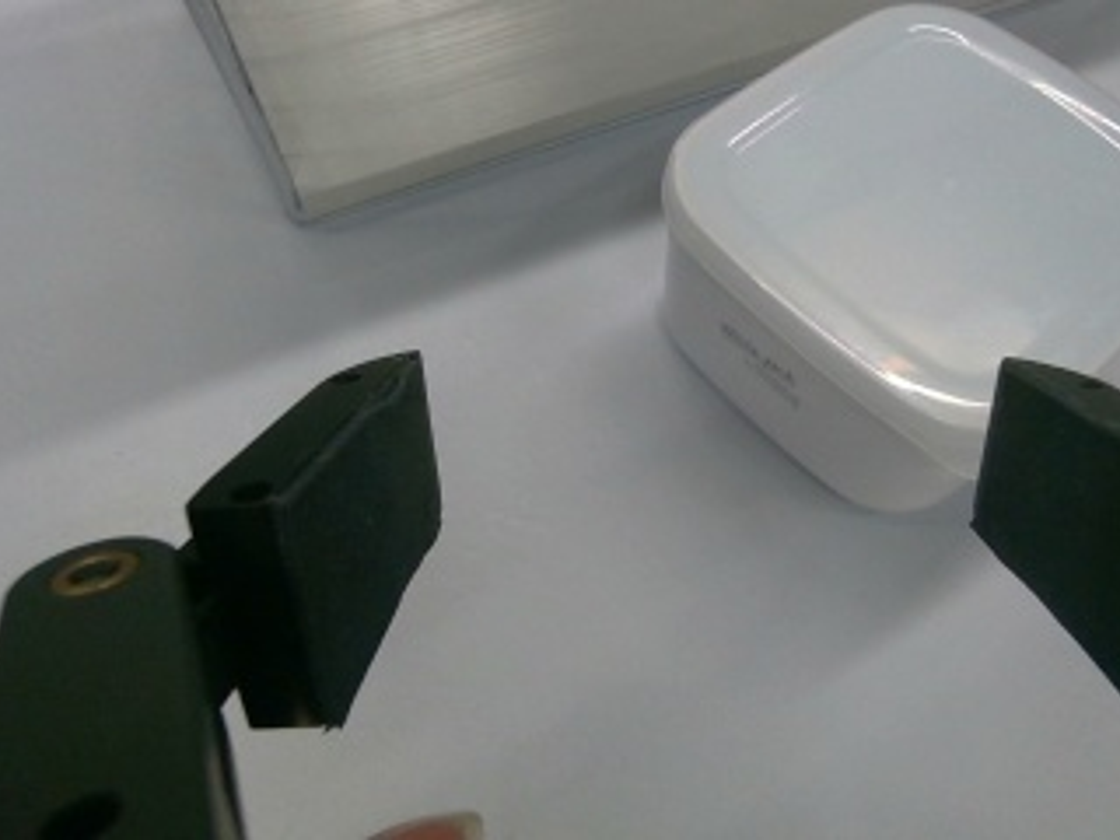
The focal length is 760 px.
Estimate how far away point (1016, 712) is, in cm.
19.2
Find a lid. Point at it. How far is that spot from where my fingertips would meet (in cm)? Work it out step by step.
Where the fingertips would meet: at (726, 433), depth ≈ 11.2 cm
Lid: at (950, 218), depth ≈ 18.4 cm
Forward = object depth − fingertip depth = 18.4 − 11.2 = 7.2 cm
Right of the fingertips ≈ 6.1 cm
Down from the fingertips ≈ -5.1 cm
Distance = √(forward² + right² + down²) = √(7.2² + 6.1² + (-5.1)²) = 10.7 cm
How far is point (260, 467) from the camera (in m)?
0.076
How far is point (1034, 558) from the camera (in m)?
0.096
